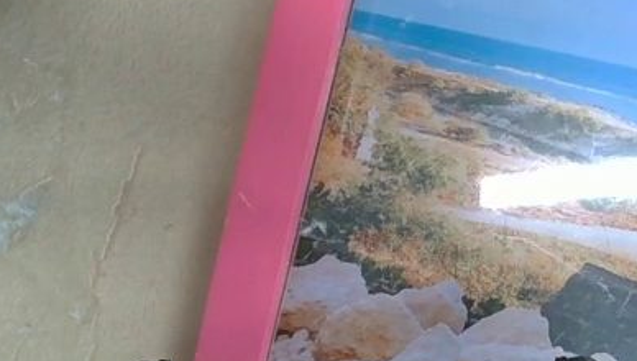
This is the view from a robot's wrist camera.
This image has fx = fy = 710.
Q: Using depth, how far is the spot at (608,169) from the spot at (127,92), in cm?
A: It's about 15.4 cm.
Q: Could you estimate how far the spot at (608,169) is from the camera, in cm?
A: 22.6 cm, roughly.
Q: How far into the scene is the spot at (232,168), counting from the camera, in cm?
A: The camera is 23.4 cm from the spot at (232,168).
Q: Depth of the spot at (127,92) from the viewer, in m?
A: I'd say 0.222 m.
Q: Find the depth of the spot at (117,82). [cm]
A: Close to 22.1 cm.
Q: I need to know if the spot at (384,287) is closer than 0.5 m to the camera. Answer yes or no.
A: Yes.
